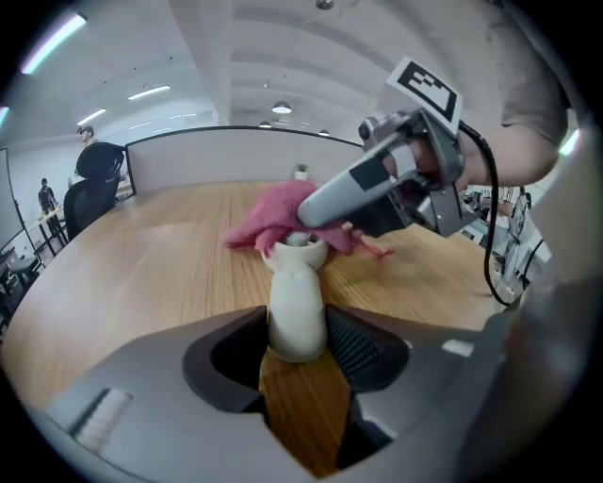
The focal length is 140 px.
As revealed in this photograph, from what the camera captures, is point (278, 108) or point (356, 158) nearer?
point (356, 158)

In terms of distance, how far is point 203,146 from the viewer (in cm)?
48.4

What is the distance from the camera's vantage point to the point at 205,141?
476 millimetres

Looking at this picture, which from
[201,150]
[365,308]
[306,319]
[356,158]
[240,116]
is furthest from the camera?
[240,116]

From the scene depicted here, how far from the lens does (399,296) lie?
133 millimetres

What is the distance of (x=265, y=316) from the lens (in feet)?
0.296

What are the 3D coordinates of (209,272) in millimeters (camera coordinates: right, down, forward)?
(-100, 36, 143)

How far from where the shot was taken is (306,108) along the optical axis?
4575 millimetres

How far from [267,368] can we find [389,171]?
16.7 centimetres

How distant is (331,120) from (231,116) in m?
4.333

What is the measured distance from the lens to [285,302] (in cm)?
9.7

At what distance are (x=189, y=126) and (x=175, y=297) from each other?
5.810 m

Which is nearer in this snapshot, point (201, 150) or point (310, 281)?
point (310, 281)

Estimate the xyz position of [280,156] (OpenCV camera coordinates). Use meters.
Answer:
(-0.089, -0.406, 0.629)

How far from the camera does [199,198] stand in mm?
369

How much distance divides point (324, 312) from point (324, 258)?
0.066m

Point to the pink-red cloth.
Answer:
(284, 212)

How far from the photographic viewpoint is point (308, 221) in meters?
0.119
